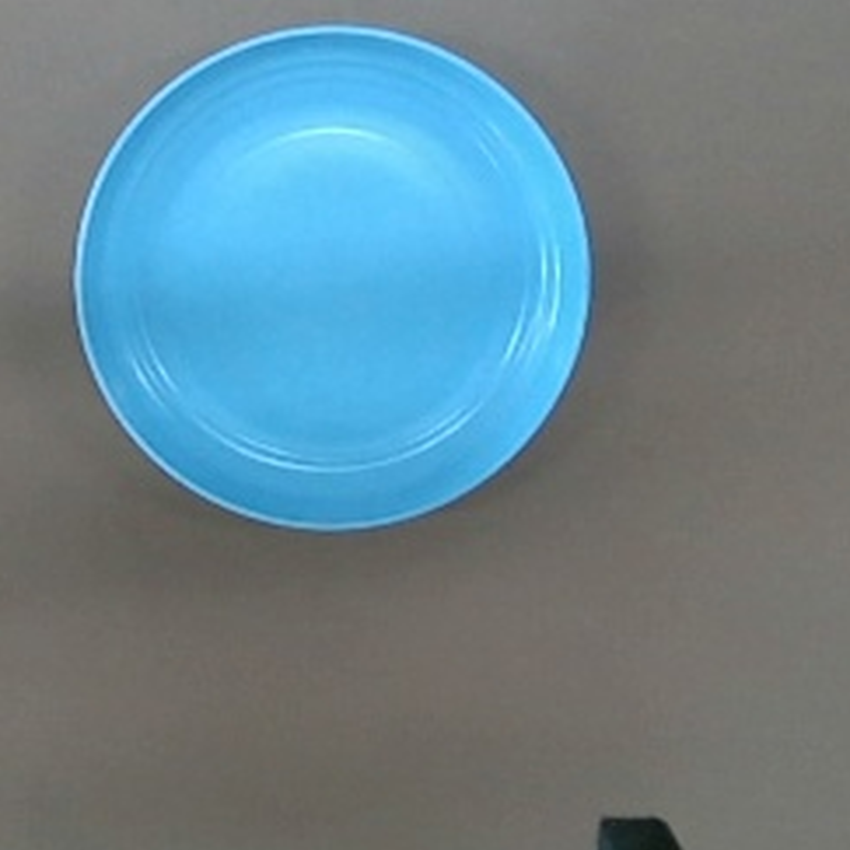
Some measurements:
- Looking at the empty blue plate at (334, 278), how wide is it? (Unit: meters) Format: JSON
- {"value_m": 0.196}
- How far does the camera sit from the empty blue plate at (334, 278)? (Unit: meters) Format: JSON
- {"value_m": 0.537}
